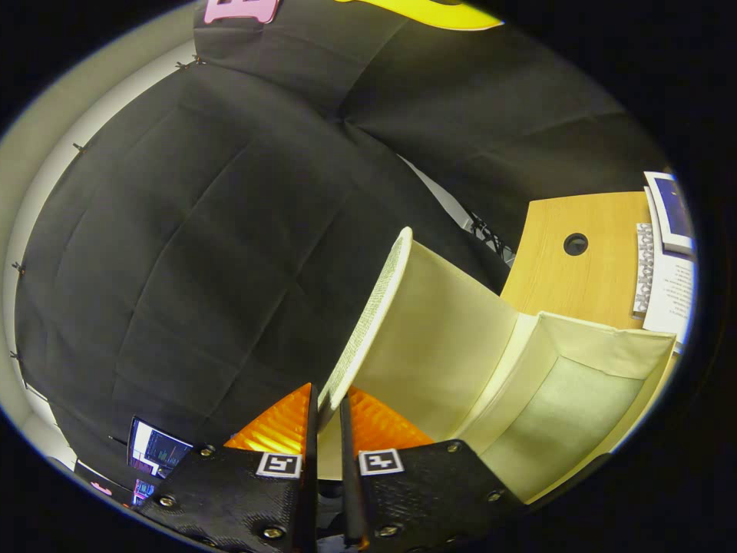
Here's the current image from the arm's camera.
How far away from the viewer does the point at [127, 329] sit? I need it in centimetres.
50.4 cm

How far back is the point at [486, 248] relative to the point at [127, 269], as seen by the camera? I need it in centimetres.
49.0 cm

Less than 34 cm from the camera: is that where the point at [525, 339] is? Write 1 for yes and 0 for no.
1

